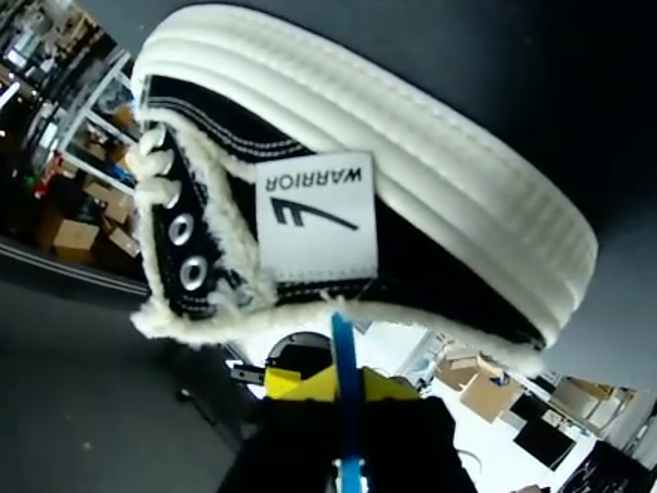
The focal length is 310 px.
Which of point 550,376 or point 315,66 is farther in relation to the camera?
point 550,376

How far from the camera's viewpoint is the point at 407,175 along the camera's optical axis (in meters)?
0.080

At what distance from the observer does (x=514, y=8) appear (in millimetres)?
37

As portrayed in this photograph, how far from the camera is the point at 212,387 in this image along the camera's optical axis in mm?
3710

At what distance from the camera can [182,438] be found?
2897 mm

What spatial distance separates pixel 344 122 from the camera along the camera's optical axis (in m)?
0.085

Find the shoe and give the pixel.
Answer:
(444, 210)

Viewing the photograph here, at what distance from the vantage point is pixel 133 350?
123.28 inches

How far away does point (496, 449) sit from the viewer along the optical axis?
7.584 feet

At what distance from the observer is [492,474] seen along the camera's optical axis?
2228 mm

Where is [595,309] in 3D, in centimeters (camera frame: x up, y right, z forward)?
(-3.1, 13.1, 11.1)

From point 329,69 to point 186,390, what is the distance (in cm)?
455.1

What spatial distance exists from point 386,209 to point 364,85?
39mm

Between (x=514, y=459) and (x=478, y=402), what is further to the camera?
(x=514, y=459)

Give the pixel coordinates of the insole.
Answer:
[344, 449]

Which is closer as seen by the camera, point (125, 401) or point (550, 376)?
point (550, 376)

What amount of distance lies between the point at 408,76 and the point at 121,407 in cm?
370.4

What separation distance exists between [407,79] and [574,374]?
0.373 m

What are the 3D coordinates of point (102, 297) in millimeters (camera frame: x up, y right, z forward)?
(-591, -2705, 2972)
